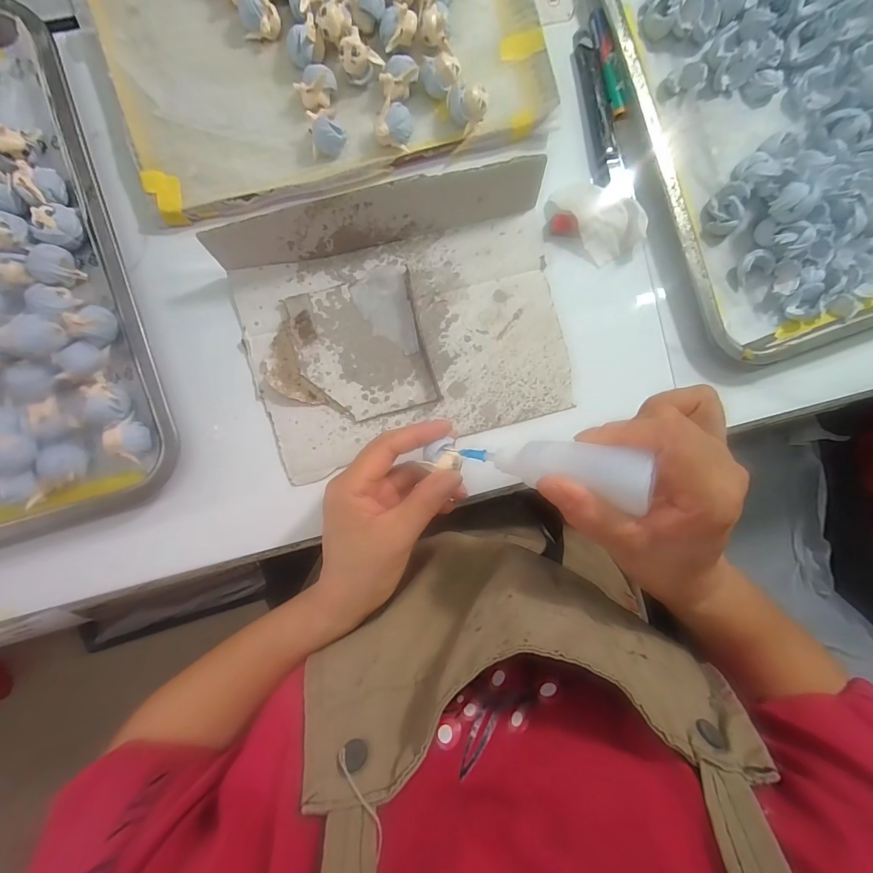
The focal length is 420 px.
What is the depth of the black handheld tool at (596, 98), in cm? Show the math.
Opposite edges: (584, 29), (607, 182)
Real size across the line of sight: about 12.0 cm
Apparent size = sqrt((607 - 584)^2 + (182 - 29)^2) = 155 px
Depth = focal length * real size / apparent size = 420 * 12.0 / 155 = 32.5 cm
